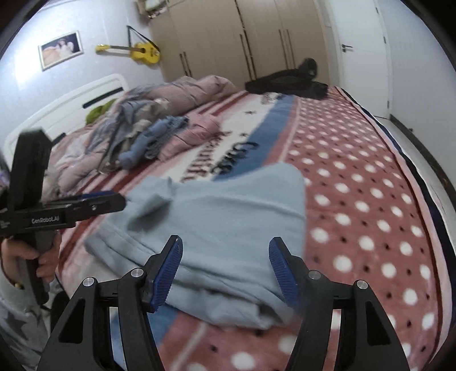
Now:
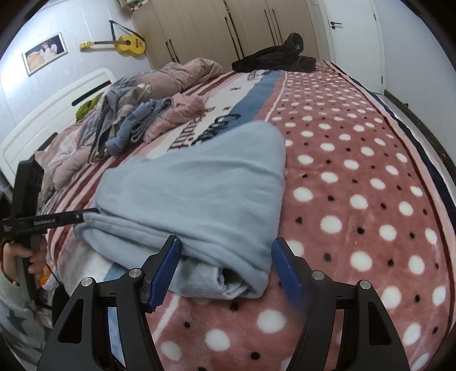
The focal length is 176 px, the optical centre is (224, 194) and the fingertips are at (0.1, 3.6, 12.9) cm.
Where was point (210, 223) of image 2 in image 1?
[242, 262]
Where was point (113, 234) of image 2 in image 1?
[130, 259]
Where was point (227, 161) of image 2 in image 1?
[256, 203]
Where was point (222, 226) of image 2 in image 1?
[254, 265]
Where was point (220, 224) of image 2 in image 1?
[253, 264]
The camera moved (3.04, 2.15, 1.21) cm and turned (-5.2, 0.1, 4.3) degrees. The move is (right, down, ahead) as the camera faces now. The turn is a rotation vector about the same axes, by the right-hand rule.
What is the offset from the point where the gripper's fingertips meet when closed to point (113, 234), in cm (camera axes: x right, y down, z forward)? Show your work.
Same point in image 1: (130, 259)
Lens distortion: too large to triangulate
Estimated depth ≈ 17.5 cm
Right of the camera ≈ -13.1 cm
Down from the camera ≈ 4.8 cm
From the fingertips = (right, down, depth) − fingertips = (-13.1, 4.8, 17.5) − (0.1, 3.6, 12.9) = (-13.2, 1.2, 4.6) cm
Between the fingers? no
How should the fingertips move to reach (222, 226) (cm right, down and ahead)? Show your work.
Same point in image 1: (254, 265)
Lens distortion: too large to triangulate
Estimated depth ≈ 11.8 cm
Right of the camera = (x − centre x) × depth ÷ focal length = (222 − 224) × 11.8 ÷ 176 = -0.1 cm
Down from the camera = (y − centre y) × depth ÷ focal length = (226 − 194) × 11.8 ÷ 176 = 2.1 cm
From the fingertips = (right, down, depth) − fingertips = (-0.1, 2.1, 11.8) − (0.1, 3.6, 12.9) = (-0.2, -1.5, -1.1) cm
Between the fingers? maybe
